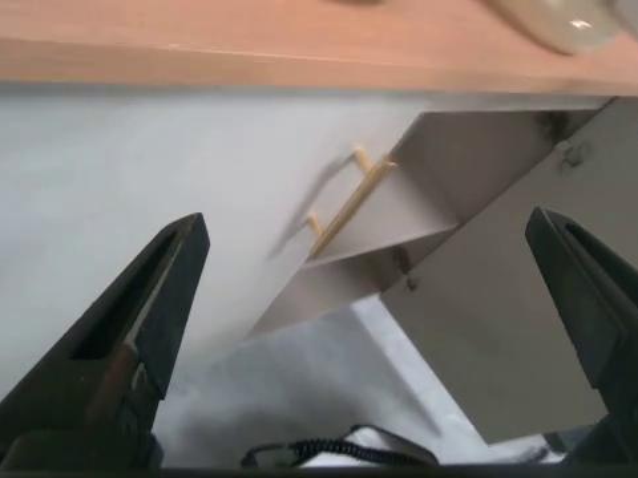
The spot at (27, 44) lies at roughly 0.132 metres from the camera.
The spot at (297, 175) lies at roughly 0.329 metres from the camera.
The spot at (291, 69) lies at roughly 0.191 metres from the camera.
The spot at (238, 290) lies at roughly 0.498 metres from the camera.
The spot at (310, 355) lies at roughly 0.962 metres from the camera.
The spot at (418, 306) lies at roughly 0.897 metres from the camera.
